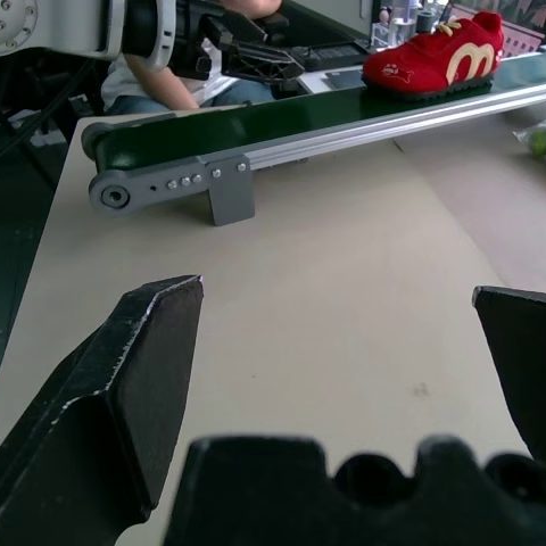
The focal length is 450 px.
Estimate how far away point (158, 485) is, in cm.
7.1
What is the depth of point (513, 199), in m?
0.462
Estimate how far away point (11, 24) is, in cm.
27.2
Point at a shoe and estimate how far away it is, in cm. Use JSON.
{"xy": [456, 57], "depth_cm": 46.3}
